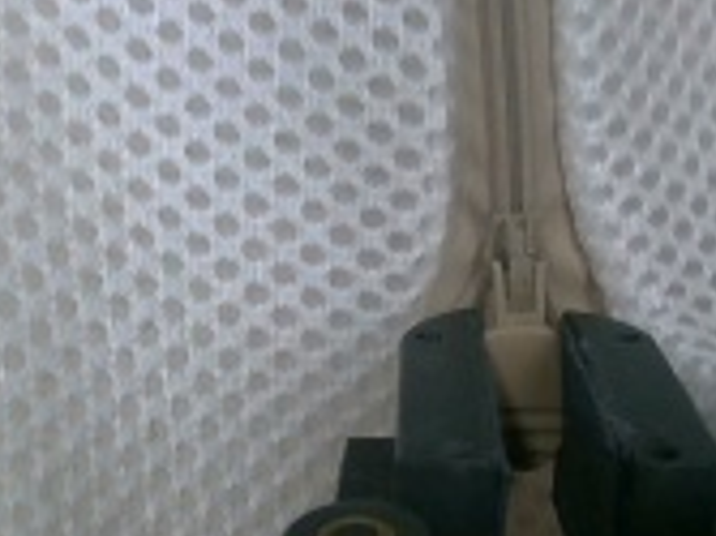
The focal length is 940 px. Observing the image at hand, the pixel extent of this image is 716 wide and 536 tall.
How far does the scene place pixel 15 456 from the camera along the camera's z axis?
0.09m

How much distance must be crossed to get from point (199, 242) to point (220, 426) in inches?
0.76

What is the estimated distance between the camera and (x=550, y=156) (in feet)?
0.34

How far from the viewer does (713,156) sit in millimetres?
105

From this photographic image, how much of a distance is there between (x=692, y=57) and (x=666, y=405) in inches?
1.98

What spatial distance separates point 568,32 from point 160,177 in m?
0.05

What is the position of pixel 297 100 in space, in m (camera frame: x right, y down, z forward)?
(-0.006, -0.017, 0.101)

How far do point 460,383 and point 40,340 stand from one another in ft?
0.14

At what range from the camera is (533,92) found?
0.338 feet

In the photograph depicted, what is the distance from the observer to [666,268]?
10.3cm

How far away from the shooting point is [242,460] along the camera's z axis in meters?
0.10

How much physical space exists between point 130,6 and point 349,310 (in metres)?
0.04

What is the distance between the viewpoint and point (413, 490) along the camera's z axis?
6.7 cm

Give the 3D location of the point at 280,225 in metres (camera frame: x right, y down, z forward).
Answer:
(-0.008, -0.004, 0.100)

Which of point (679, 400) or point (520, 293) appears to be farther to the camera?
point (520, 293)

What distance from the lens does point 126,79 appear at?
100mm

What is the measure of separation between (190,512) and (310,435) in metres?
0.01

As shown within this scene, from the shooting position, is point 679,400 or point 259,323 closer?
point 679,400

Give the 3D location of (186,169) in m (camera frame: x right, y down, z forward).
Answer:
(-0.018, -0.010, 0.100)

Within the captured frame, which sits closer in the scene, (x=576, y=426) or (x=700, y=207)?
(x=576, y=426)

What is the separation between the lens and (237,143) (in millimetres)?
100
